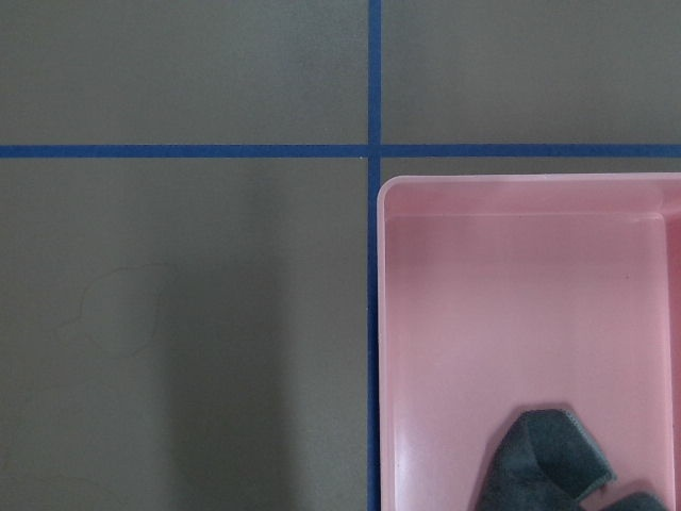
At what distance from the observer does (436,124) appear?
39.2 centimetres

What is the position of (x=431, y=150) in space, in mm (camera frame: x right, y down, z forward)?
(71, -82, 392)

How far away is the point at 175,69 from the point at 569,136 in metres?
0.320

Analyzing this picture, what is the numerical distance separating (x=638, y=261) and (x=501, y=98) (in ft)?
0.551

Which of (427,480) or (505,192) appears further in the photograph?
(427,480)

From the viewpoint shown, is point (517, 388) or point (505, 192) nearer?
point (505, 192)

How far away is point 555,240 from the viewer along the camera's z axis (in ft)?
1.270

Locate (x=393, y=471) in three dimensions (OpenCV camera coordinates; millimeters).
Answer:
(40, 167, 379)

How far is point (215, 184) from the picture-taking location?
0.391 meters

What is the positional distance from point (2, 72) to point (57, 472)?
0.321m

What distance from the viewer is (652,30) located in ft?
1.295

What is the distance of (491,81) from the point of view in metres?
0.393

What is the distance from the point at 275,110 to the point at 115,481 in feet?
1.040

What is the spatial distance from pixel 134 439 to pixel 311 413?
139 millimetres

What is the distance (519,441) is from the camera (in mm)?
365

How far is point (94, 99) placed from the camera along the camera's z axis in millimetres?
393

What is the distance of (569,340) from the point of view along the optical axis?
38.4 centimetres

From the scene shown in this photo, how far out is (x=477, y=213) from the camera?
385 millimetres

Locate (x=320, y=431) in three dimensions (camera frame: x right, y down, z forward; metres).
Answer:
(-0.016, 0.138, 0.383)

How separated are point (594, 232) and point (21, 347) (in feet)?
1.508
